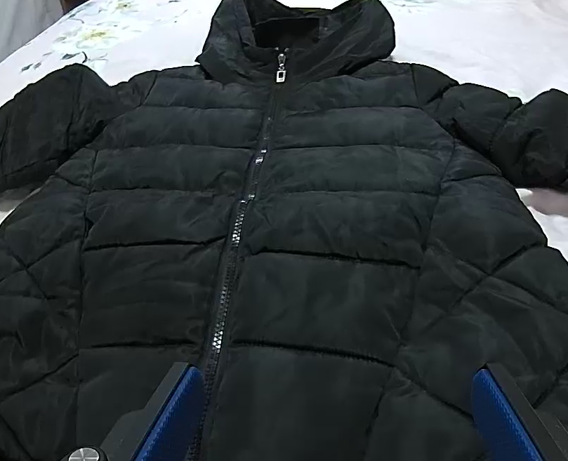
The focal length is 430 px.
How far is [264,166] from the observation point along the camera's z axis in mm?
402

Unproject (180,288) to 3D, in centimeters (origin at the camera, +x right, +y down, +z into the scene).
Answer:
(-7.4, 4.0, 30.0)

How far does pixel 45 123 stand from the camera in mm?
459

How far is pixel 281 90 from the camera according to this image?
0.508m

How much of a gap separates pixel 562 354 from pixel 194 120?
416 millimetres

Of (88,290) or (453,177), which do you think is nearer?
(88,290)

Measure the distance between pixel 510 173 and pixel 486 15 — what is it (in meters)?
0.584

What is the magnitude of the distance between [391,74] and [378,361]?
1.296ft

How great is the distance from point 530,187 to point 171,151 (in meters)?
0.365

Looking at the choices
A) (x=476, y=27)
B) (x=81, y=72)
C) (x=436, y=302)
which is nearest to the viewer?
(x=436, y=302)

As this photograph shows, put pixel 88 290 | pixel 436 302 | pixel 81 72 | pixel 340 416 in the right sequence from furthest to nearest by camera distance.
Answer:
pixel 81 72, pixel 88 290, pixel 436 302, pixel 340 416

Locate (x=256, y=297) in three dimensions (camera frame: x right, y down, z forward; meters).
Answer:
(-0.019, 0.045, 0.289)

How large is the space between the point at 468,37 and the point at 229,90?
0.458m

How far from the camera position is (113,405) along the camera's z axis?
24.9cm

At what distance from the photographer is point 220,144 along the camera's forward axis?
433 mm

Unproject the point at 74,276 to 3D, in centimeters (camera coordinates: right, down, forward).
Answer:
(-17.0, 3.4, 32.0)

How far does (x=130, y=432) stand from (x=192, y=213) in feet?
0.904

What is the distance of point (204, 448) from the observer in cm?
21.7

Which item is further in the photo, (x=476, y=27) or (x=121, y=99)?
(x=476, y=27)

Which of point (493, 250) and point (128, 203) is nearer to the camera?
point (493, 250)

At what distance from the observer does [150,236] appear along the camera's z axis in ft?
1.106

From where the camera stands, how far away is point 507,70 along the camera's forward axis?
576 mm

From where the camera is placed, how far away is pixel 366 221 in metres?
0.333
